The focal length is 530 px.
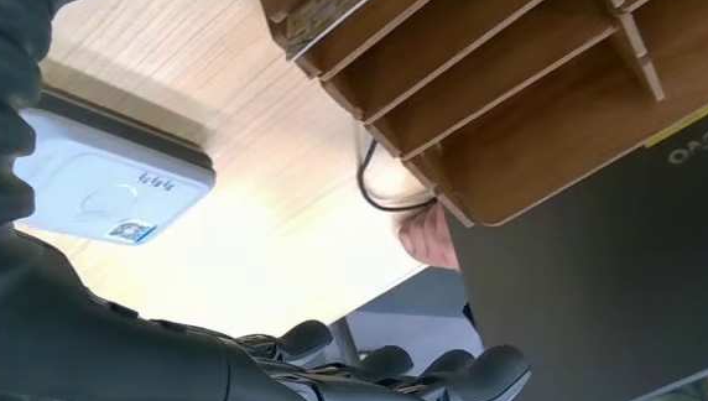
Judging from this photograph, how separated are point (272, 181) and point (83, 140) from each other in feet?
0.464

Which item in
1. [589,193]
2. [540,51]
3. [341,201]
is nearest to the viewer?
[540,51]

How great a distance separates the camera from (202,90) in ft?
0.945

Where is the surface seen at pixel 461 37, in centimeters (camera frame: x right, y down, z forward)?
(3.7, -5.5, 18.2)

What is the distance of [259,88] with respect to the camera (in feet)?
0.986

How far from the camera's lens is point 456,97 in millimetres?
205

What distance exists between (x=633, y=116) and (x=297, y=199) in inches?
10.08

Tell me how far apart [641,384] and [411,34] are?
0.176 m

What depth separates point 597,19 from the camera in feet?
0.604

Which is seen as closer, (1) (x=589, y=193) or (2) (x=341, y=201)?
(1) (x=589, y=193)

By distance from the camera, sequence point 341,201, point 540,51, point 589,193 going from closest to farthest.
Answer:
point 540,51 < point 589,193 < point 341,201

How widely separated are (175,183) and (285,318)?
1.182ft

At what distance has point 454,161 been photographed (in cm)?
24.8

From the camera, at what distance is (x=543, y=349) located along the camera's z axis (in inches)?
10.34

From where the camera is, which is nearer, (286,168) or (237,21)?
(237,21)

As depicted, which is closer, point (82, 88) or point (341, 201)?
point (82, 88)

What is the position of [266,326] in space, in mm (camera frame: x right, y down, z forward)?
(-102, 149, 629)

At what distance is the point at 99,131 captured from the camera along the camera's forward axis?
261mm

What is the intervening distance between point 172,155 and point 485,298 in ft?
0.634

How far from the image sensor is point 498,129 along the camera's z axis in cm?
24.1

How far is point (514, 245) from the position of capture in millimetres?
307

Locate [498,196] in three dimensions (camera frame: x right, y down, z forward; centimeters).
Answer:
(6.4, -0.2, 23.1)

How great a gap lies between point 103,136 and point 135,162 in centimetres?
2.0
